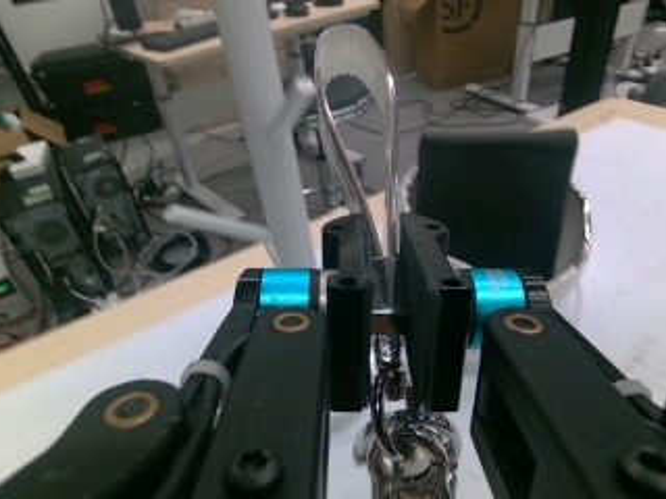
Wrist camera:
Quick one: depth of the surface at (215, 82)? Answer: Its depth is about 232.3cm.
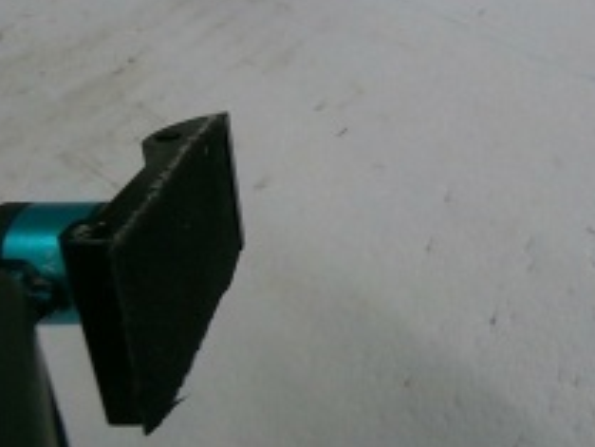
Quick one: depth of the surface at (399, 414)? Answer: Its depth is about 14.2cm.
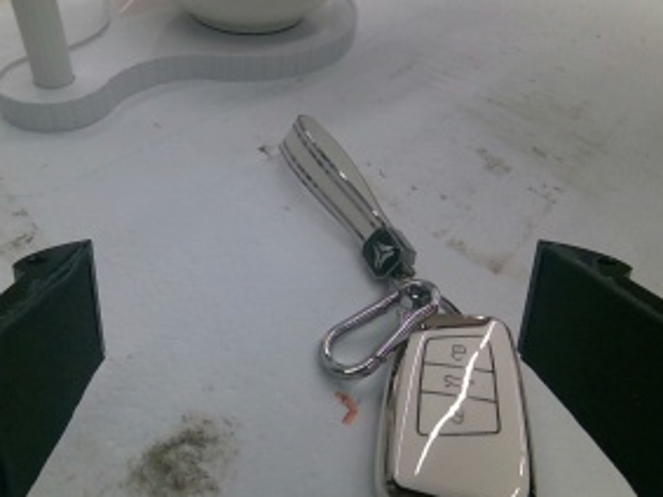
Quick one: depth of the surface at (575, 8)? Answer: Its depth is about 45.8cm.
